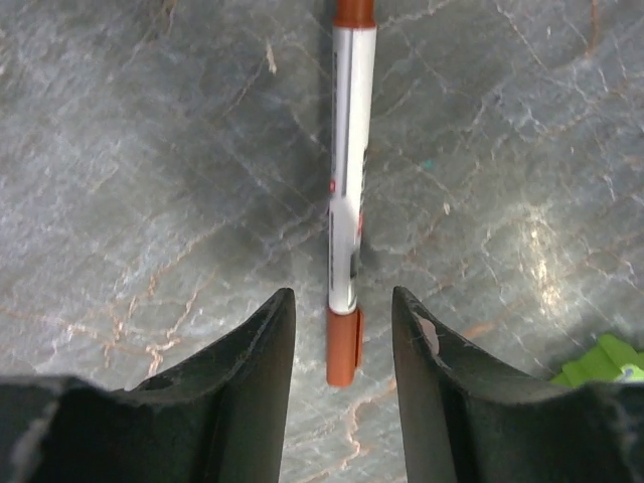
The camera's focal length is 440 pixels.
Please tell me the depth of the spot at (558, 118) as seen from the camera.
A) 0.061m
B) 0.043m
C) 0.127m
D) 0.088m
C)
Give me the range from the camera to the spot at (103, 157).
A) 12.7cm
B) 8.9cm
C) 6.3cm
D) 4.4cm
A)
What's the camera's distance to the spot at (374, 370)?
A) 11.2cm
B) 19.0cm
B)
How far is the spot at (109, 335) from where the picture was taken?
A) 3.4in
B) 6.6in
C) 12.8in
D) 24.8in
B)
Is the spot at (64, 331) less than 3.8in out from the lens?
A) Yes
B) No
B)
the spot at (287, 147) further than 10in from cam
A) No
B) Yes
A)
